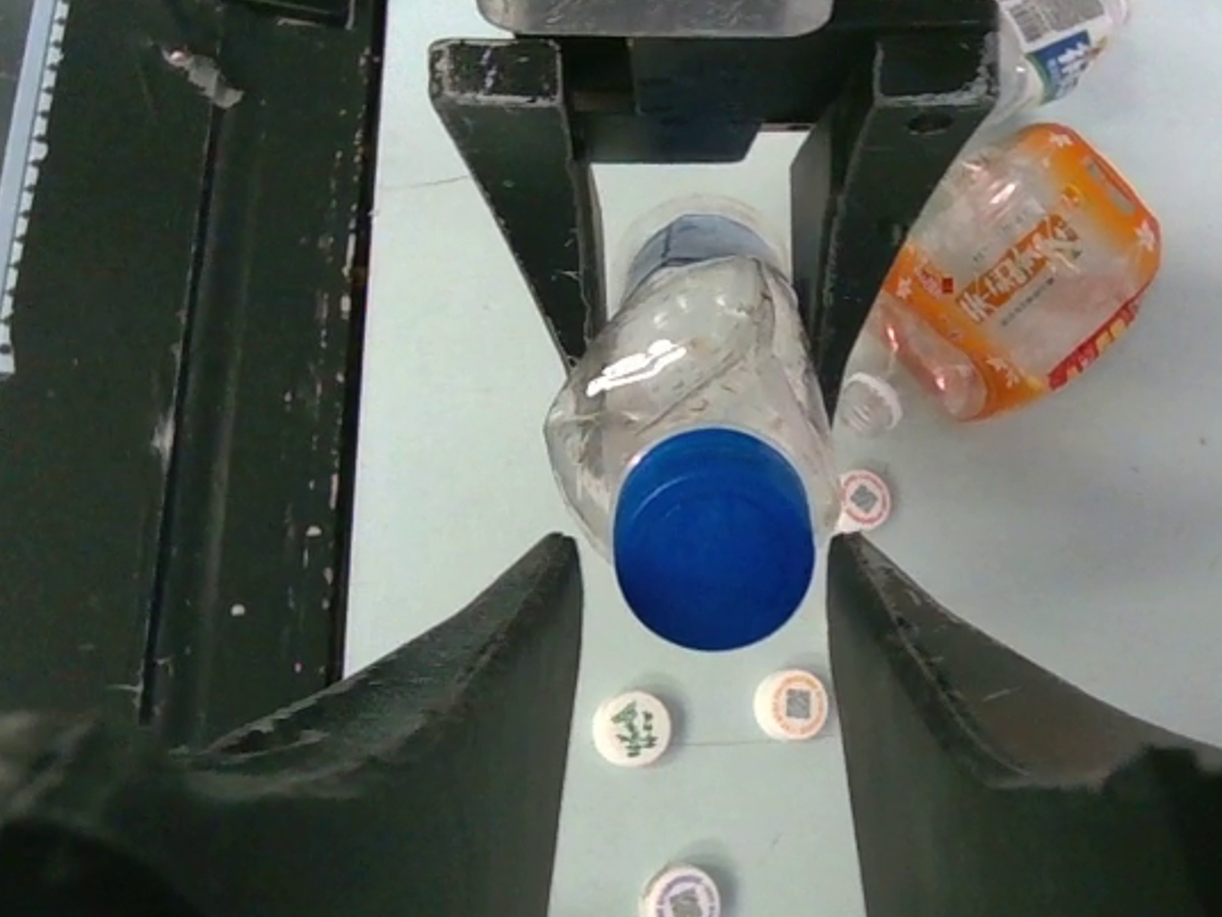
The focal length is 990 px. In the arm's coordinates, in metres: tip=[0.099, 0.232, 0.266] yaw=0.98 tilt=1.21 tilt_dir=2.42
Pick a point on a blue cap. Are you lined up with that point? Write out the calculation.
Blue cap: at (714, 546)
Going straight down, the gripper lands at: (701, 550)
Gap right in the picture ≈ -0.001 m
Gap up in the picture ≈ -0.002 m
Picture right, in the arm's axes = (cos(yaw), sin(yaw)) = (cos(0.98), sin(0.98)) = (0.557, 0.830)
Picture up, in the arm's axes = (-sin(yaw), cos(yaw)) = (-0.830, 0.557)
Move = gap right × picture right + gap up × picture up = -0.001 × (0.557, 0.830) + (-0.002) × (-0.830, 0.557) = (0.001, -0.002) m
Goal = tip + move = (0.099, 0.232) + (0.001, -0.002) = (0.100, 0.230) m
Length of the move = √(0.001² + (-0.002)²) = 0.002 m
Lined up (within 0.02 m)? 0.002 < 0.02, so yes
